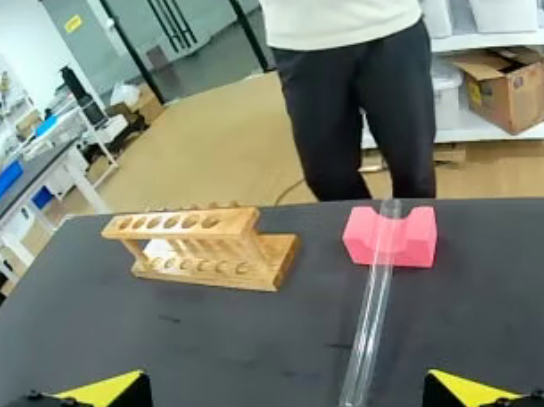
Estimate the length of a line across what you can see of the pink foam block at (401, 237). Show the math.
Physical span: about 8.5 cm
Endpoints: (343, 237), (436, 237)
Apparent span = 436 - 343 = 93 px
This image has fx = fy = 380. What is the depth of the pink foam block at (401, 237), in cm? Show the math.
Depth = focal length * physical span / apparent span = 380 * 8.5 / 93 = 34.7 cm
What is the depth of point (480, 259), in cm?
31.6
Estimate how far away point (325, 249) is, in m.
0.401
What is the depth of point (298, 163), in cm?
204.5
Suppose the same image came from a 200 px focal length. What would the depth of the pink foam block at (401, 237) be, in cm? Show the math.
Depth = focal length * physical span / apparent span = 200 * 8.5 / 93 = 18.3 cm
